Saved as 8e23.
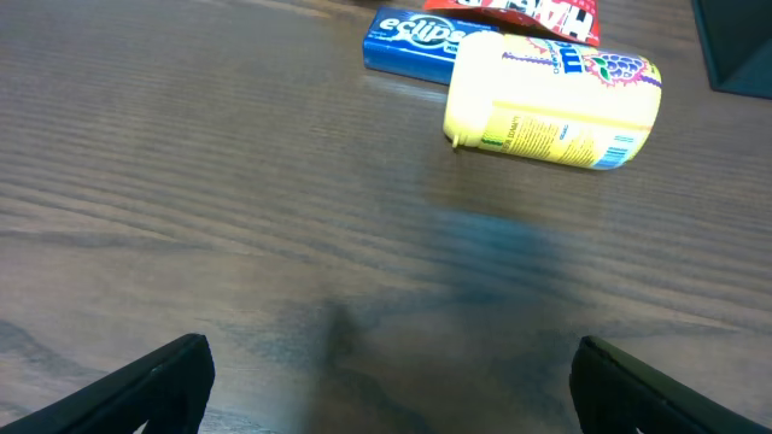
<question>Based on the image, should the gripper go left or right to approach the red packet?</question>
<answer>right</answer>
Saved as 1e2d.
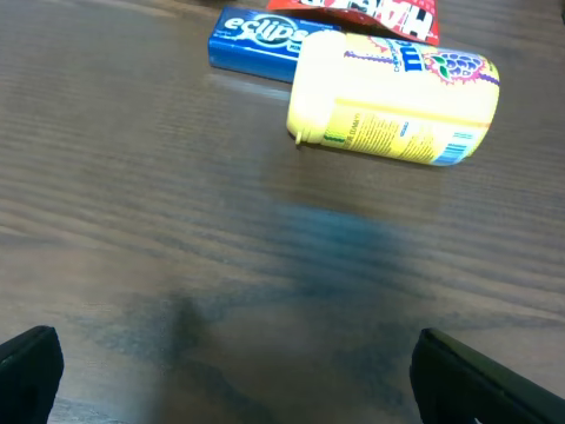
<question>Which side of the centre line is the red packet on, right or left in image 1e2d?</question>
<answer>right</answer>
